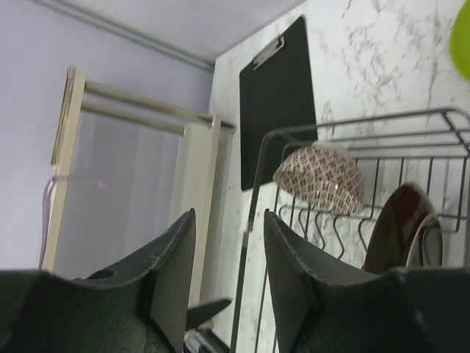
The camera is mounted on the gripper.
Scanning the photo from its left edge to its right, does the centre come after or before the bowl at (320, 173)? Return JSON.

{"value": "before"}

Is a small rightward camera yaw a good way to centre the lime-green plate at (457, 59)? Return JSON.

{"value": "yes"}

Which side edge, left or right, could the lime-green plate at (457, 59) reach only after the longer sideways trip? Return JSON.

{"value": "left"}

